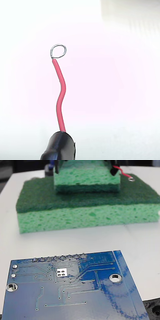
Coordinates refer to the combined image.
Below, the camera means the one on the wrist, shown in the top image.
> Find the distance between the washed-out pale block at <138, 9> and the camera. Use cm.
Roughly 29.6cm.
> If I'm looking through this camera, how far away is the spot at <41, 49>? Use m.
Somewhere near 0.271m.
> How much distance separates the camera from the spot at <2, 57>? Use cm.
26.7cm, roughly.
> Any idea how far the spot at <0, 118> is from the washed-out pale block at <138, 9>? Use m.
0.194m or so.
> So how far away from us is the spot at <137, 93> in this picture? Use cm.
The camera is 25.0cm from the spot at <137, 93>.
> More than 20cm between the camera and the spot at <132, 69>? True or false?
true
